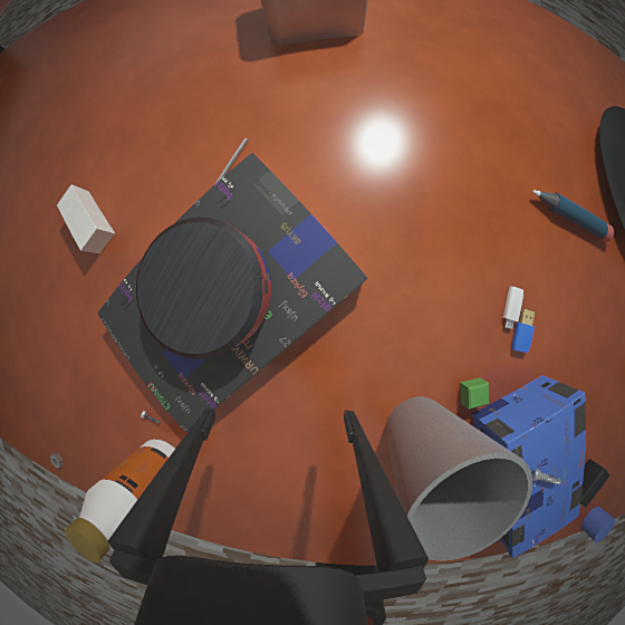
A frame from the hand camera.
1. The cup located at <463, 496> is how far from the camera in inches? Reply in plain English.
Estimated at 6.1 in.
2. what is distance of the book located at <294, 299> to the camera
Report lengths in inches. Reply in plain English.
I'd estimate 7.8 in.
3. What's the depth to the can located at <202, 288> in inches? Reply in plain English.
The depth is 6.5 in.
